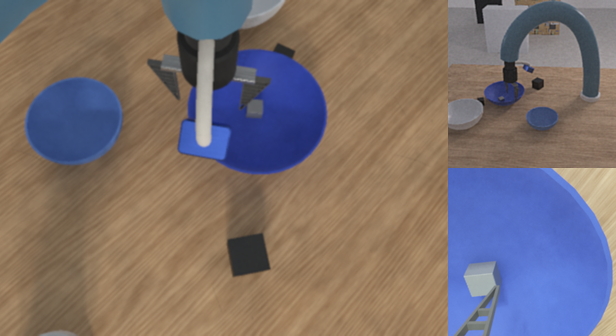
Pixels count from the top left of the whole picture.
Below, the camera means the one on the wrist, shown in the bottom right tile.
<question>Next, the distance between the block at pixel (482, 278) and the bowl at pixel (484, 219). (in centimeters) Round it. Leave out the unit.</question>
<answer>4</answer>
<question>What's the distance from my viewpoint to the block at pixel (482, 278), in centimeters? Round it. Leave out the unit.</question>
<answer>17</answer>
<question>Tell me if pixel (522, 222) is beyond 9 cm from the camera.</question>
<answer>Yes</answer>
<question>How far away from the viewer does pixel (472, 247) sit, in centimeters? Round it. Leave out the unit.</question>
<answer>17</answer>
